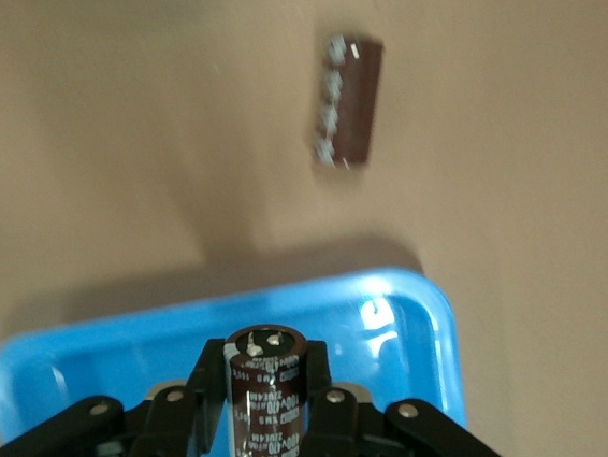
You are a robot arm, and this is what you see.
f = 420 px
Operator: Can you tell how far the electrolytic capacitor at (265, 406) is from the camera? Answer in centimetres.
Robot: 14.1 cm.
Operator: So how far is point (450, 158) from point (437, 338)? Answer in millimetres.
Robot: 99 mm.
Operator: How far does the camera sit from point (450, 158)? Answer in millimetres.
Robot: 236 mm.
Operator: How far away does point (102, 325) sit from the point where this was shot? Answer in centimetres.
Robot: 21.5 cm.
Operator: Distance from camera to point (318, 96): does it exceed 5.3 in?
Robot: Yes.
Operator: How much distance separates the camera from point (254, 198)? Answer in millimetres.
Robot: 237 mm.
